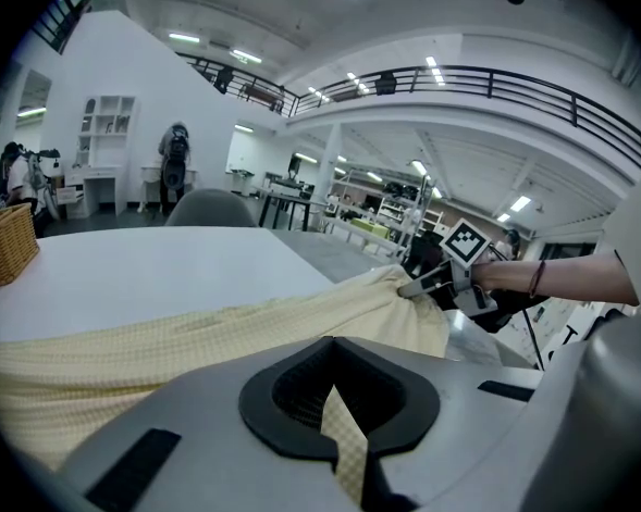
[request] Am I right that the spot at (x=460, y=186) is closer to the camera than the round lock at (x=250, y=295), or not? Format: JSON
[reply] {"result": null}
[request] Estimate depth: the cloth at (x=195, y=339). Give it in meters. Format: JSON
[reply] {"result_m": 0.14}
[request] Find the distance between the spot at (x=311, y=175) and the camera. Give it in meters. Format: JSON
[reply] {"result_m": 6.84}
